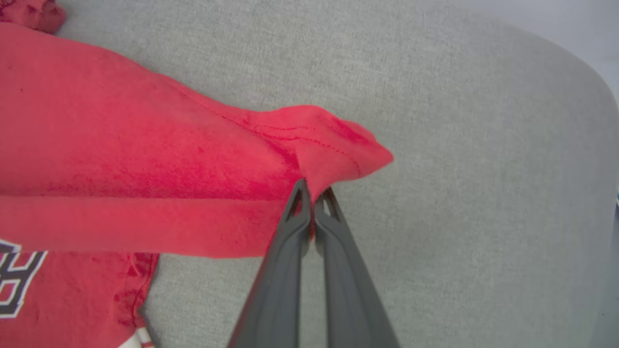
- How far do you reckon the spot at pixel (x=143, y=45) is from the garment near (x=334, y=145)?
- 16.7 centimeters
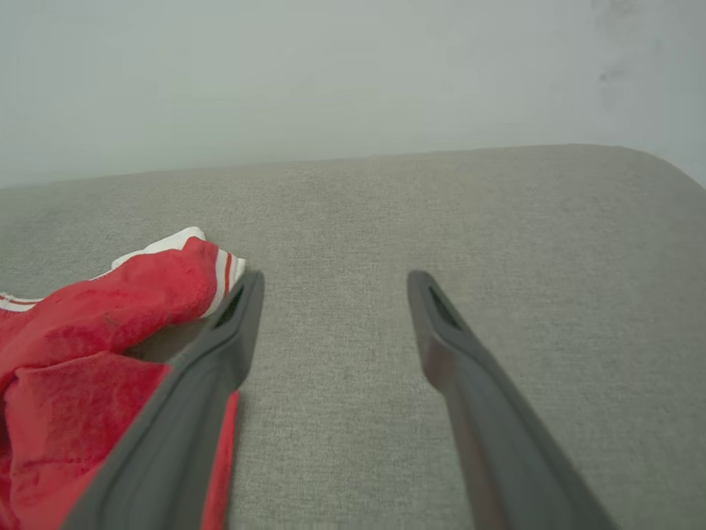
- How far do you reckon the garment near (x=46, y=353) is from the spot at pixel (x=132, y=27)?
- 51.5 centimeters
